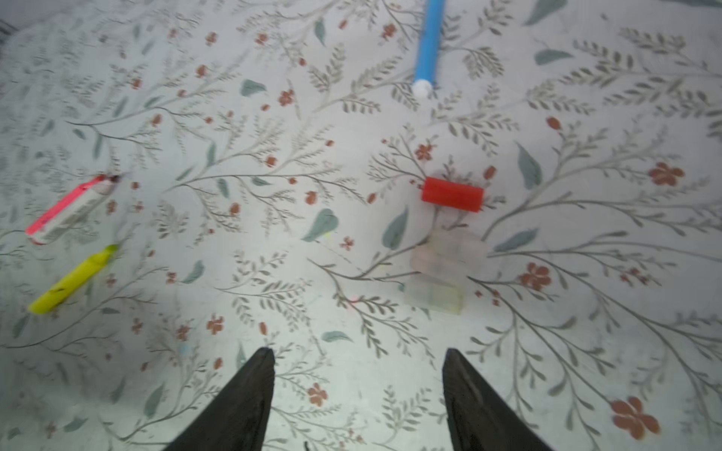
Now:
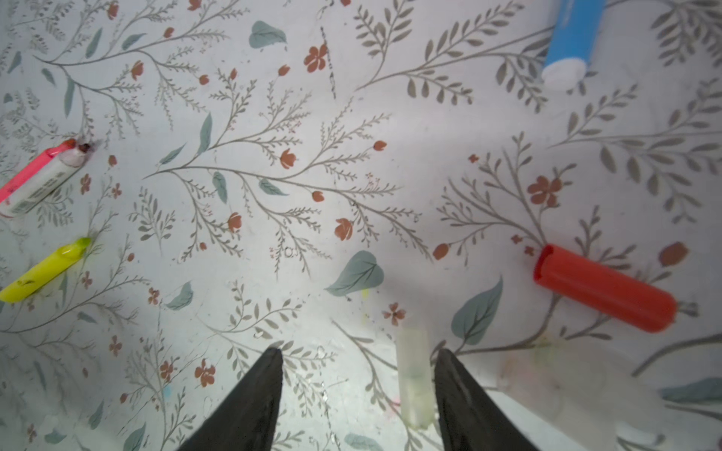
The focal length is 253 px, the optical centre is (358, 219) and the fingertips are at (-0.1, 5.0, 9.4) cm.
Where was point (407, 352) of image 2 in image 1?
[357, 265]
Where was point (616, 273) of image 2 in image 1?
[457, 184]
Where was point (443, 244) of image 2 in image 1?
[372, 194]
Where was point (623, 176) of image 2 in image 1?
[461, 137]
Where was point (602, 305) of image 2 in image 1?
[453, 202]
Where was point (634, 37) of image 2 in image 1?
[455, 68]
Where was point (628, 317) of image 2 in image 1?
[466, 207]
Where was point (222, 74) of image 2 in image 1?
[222, 115]
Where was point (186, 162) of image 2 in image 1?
[196, 176]
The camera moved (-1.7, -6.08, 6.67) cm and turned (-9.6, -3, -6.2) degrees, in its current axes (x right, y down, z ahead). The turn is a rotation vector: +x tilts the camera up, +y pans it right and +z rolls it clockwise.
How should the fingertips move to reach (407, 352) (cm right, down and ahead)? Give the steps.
Match in image 1: (357, 265)
Lens distortion: small
With the camera's turn undone = (357, 265) rotated by (9.6, 3, 6.2) degrees = (368, 223)
Parallax in y = 223 - 352 = -129 px
Pixels from centre = 223 - 219 = 4 px
Depth = (focal length × move down - pixels from centre × move ahead) / parallax = (253 × (-6.08) - 4 × 6.67) / (-129) = (-1538.24 - 26.68) / (-129) = -1564.92 / (-129) = 12.1 cm
Right of the camera ≈ 2.3 cm
Down from the camera ≈ 6.0 cm
Offset = (right, down, depth) - fingertips = (2.3, 6.0, 12.1) - (-0.1, 5.0, 9.4) = (2.4, 1.0, 2.7) cm
Between the fingers? no
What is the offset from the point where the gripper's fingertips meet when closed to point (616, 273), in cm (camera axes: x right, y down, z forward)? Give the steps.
Match in image 1: (457, 184)
Lens distortion: small
With the camera's turn undone = (457, 184) rotated by (9.6, 3, 6.2) degrees = (482, 151)
Parallax in x = 482 - 616 = -134 px
Pixels from centre = 482 - 358 = 124 px
Depth = (focal length × move right - pixels from centre × move ahead) / parallax = (253 × (-1.7) - 124 × 6.67) / (-134) = (-430.1 - 827.08) / (-134) = -1257.18 / (-134) = 9.4 cm
Right of the camera = (x - centre x) × depth / focal length = (616 - 358) × 9.4 / 253 = 9.6 cm
Down from the camera = (y - centre y) × depth / focal length = (273 - 219) × 9.4 / 253 = 2.0 cm
Offset = (right, down, depth) - fingertips = (9.6, 2.0, 9.4) - (-0.1, 5.0, 9.4) = (9.7, -3.0, 0.0) cm
Between the fingers? no
